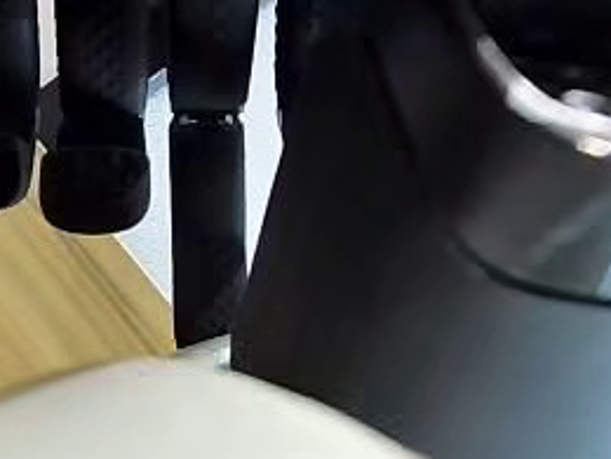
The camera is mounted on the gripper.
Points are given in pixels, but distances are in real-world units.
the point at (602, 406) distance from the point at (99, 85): 9.4 centimetres
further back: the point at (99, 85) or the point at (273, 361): The point at (99, 85)
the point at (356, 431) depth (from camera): 6.5 centimetres
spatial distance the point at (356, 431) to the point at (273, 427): 0.7 centimetres
